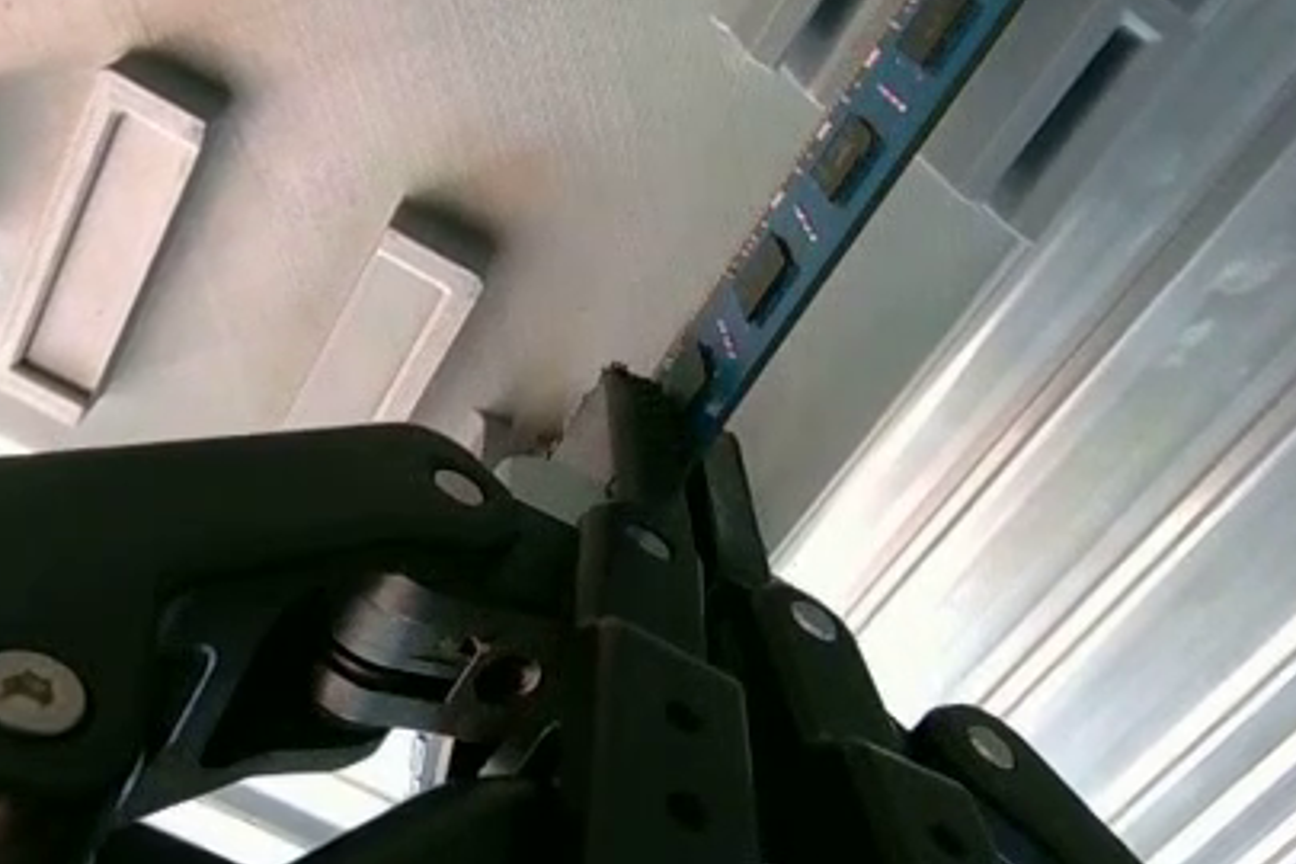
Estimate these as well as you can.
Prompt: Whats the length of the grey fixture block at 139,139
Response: Taking its longest dimension, the grey fixture block at 139,139 measures about 0.061 m.

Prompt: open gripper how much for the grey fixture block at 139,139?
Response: The width across the grey fixture block at 139,139 works out to 0.017 m.

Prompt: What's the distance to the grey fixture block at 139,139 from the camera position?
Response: The z-distance from the camera to the grey fixture block at 139,139 is 0.192 m.

